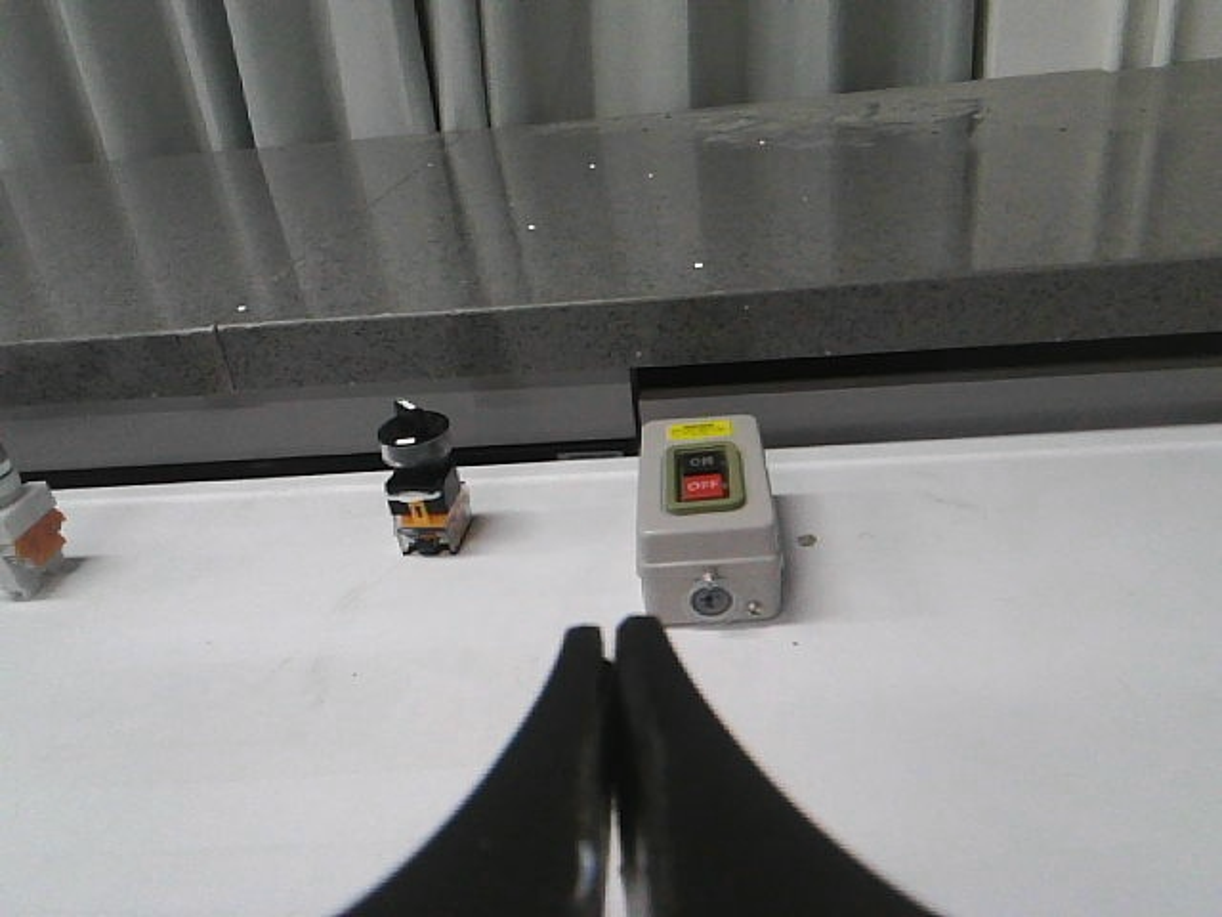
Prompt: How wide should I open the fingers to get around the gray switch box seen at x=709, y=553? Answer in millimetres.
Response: Around 55 mm

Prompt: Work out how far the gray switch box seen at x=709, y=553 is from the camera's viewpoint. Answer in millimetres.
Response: Around 376 mm

